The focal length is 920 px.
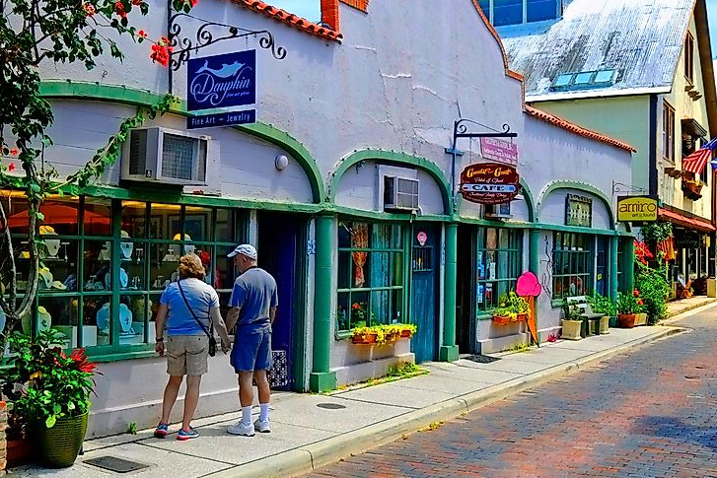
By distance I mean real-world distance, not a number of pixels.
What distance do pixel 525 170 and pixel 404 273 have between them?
4882 millimetres

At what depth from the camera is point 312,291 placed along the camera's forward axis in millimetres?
11590

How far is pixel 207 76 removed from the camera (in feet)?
29.4

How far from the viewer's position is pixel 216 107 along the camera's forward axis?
8891mm

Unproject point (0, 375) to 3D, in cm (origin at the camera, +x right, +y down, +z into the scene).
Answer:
(-290, 110, 737)

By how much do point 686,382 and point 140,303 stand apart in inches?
339

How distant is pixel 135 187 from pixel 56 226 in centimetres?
88

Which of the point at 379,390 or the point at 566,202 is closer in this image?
the point at 379,390

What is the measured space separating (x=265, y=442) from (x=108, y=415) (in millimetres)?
1507

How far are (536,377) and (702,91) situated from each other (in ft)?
87.1

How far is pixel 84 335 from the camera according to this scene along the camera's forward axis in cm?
844

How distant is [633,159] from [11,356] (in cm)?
2435

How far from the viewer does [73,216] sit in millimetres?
8325

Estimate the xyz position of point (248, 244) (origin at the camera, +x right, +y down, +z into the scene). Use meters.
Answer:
(-1.19, 0.06, 9.82)

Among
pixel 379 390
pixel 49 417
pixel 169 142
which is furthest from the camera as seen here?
pixel 379 390

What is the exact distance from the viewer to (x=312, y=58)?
11.4 metres

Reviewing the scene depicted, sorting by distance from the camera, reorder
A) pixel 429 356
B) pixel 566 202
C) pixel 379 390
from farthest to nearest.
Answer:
pixel 566 202
pixel 429 356
pixel 379 390

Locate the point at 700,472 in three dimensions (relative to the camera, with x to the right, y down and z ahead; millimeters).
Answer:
(3009, 2057, 8127)

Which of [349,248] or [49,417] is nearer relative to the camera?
[49,417]

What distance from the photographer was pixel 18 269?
7.94m

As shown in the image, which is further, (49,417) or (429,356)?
(429,356)

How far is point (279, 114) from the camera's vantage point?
10.8 meters

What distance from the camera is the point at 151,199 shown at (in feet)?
29.4
